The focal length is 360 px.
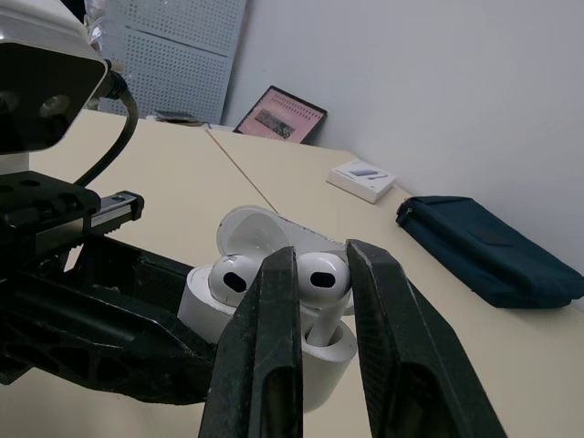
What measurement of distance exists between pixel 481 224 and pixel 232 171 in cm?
41.0

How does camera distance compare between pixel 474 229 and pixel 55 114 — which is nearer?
pixel 55 114

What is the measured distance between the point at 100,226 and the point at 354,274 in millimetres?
104

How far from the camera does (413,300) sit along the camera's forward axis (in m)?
0.069

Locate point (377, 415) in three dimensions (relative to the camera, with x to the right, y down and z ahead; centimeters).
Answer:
(1.6, 3.8, 6.8)

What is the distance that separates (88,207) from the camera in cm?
12.5

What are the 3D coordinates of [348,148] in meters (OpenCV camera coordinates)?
(0.139, -0.189, 0.914)

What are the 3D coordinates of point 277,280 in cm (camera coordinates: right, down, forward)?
(-0.4, 1.3, 7.7)

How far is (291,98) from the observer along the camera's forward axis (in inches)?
42.47

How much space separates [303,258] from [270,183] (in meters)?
0.477

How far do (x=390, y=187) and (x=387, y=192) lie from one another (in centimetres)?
2.6

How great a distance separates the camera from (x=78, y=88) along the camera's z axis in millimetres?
110

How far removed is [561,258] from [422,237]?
0.236 meters

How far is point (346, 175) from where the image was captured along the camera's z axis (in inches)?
25.85

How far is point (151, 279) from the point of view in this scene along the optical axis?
13.0 centimetres

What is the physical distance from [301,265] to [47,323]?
0.221 ft

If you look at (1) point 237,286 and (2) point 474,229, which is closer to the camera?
(1) point 237,286

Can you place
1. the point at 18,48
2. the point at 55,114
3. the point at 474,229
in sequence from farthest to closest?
the point at 474,229 > the point at 55,114 > the point at 18,48

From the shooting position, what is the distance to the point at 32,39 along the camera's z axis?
87 millimetres

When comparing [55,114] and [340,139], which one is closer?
[55,114]

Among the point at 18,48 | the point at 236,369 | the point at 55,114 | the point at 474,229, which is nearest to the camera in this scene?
the point at 236,369

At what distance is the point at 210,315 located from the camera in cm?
9.3

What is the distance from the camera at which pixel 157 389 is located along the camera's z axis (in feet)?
0.299
